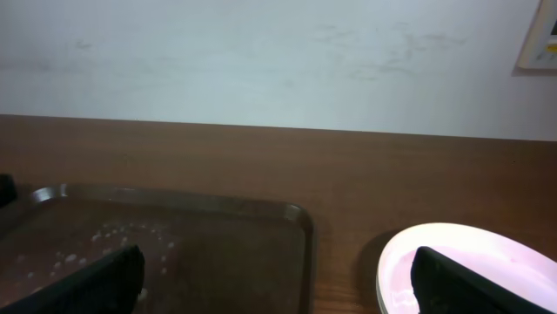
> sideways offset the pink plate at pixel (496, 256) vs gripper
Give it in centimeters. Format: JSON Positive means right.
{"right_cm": 23}
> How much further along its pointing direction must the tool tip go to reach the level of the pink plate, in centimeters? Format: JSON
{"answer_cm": 15}
